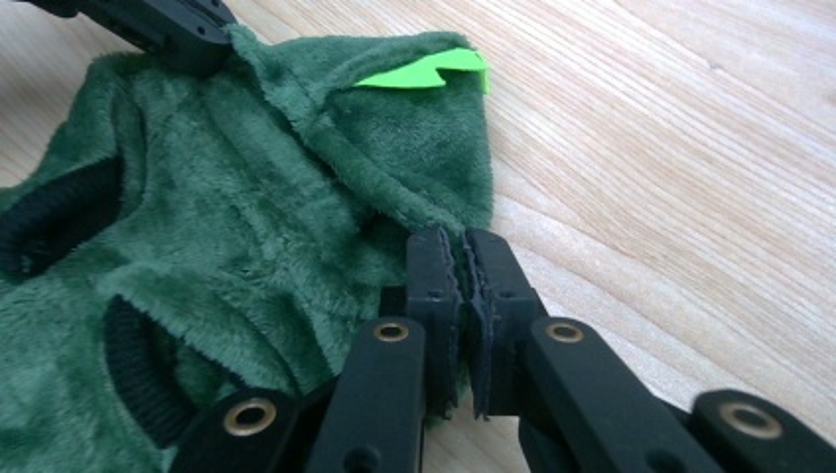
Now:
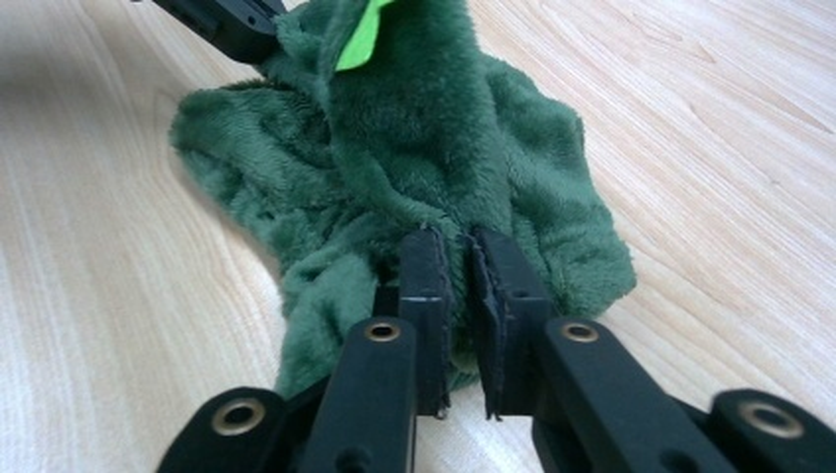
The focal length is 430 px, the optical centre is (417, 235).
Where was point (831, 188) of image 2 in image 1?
[795, 56]
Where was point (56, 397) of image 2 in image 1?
out of view
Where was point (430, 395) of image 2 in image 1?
on the gripper
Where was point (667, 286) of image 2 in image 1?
[557, 248]
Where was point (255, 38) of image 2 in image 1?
moved
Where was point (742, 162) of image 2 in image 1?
[670, 49]
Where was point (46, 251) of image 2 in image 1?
out of view
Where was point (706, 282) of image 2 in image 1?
[612, 231]
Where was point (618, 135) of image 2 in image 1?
[501, 51]
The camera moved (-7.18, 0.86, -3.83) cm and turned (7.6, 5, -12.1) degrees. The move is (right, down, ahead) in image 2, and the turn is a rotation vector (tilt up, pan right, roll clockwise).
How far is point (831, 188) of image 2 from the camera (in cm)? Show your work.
In image 1: (795, 56)
Lens distortion: small
With the camera's turn undone = (795, 56) rotated by (-7.6, -5, 12.1) degrees = (743, 199)
Shift in x = 743 - 831 = -88 px
Pixels from centre = 743 - 417 = 326 px
Depth = (focal length · move right - pixels from centre · move ahead) / shift = (430 · (-7.18) - 326 · (-3.83)) / (-88) = (-3087.4 - (-1248.58)) / (-88) = -1838.82 / (-88) = 20.9 cm
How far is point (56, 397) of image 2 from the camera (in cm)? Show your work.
In image 1: out of view, so can't triangulate
Estimated depth ≈ 13.0 cm
